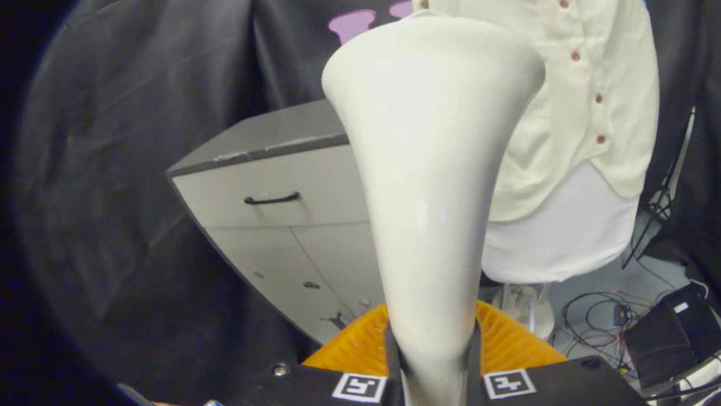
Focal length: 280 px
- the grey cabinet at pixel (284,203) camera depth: 18.0 inches
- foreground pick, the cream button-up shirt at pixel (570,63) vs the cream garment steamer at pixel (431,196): the cream garment steamer
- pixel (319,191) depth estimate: 16.6 inches
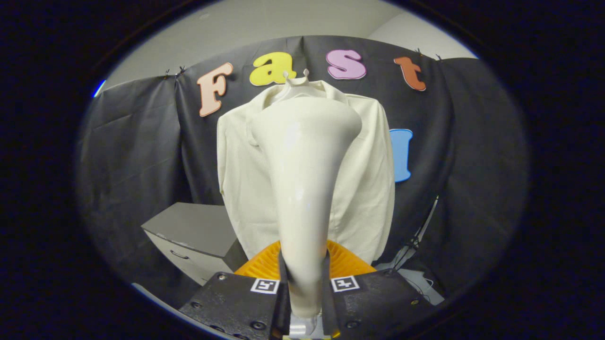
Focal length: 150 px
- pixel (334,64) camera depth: 20.2 inches
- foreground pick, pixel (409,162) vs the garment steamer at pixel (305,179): the garment steamer at pixel (305,179)
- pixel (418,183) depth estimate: 26.1 inches
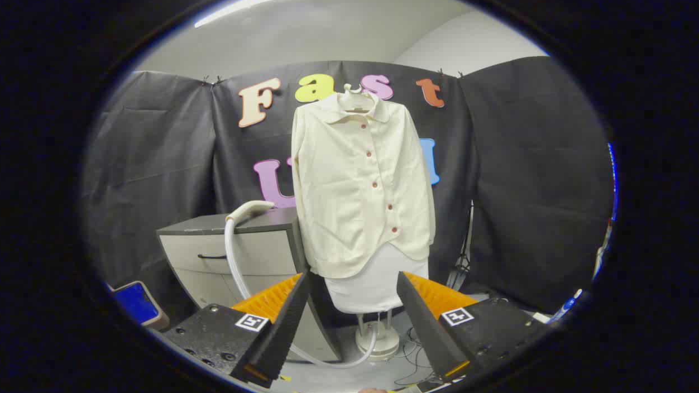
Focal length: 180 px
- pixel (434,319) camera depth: 2.6 inches
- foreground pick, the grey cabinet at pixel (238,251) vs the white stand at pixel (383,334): the grey cabinet
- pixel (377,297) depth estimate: 18.2 inches
